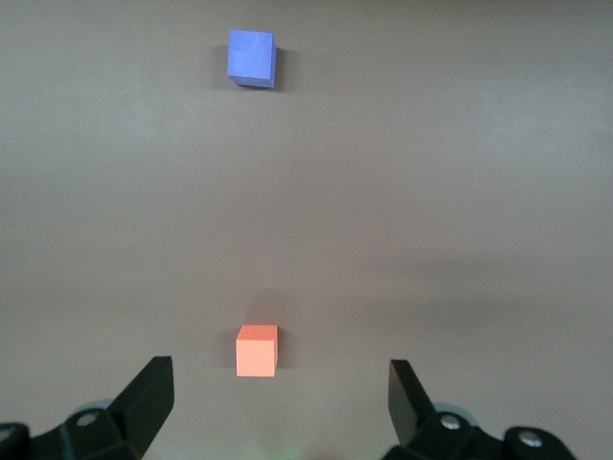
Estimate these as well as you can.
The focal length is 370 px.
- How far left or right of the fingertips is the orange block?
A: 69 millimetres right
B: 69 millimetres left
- B: 69 millimetres left
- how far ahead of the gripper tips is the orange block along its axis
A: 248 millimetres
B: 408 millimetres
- B: 408 millimetres
